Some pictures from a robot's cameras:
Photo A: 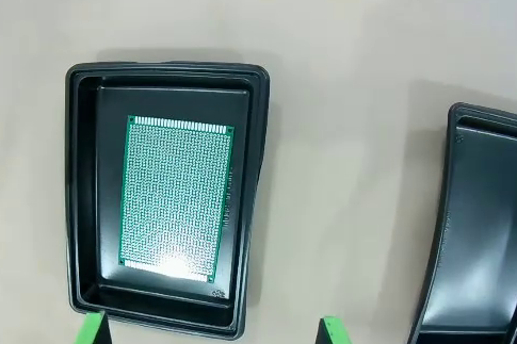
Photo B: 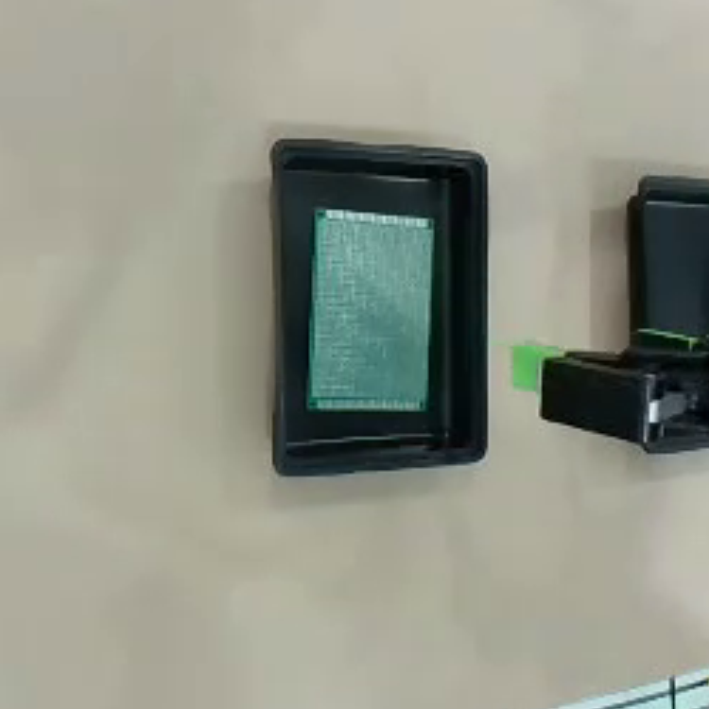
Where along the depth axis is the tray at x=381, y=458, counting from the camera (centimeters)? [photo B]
roughly 60.1 cm
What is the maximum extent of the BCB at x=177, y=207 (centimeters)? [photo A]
roughly 12.0 cm
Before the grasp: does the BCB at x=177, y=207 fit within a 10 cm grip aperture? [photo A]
yep
